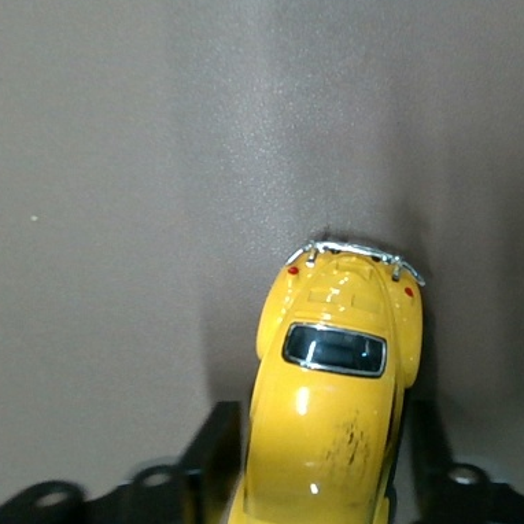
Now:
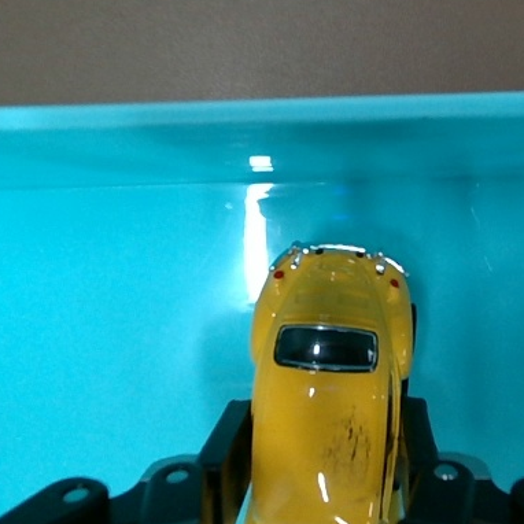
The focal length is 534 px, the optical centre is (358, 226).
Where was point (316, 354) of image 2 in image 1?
moved
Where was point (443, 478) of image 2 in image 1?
on the gripper
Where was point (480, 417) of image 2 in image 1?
out of view
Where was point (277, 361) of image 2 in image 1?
moved
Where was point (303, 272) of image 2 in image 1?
moved
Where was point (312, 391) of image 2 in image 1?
moved
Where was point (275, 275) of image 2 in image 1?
moved
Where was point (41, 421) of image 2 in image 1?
out of view
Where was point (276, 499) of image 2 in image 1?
moved
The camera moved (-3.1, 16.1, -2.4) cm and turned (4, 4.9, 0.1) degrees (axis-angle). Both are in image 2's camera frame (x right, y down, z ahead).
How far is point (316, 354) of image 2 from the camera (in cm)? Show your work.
Match in image 1: it moved, so can't triangulate
Depth by eye ≈ 12.9 cm
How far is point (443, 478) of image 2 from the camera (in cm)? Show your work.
Match in image 1: it moves with the camera, so can't triangulate
Depth by eye ≈ 11.4 cm
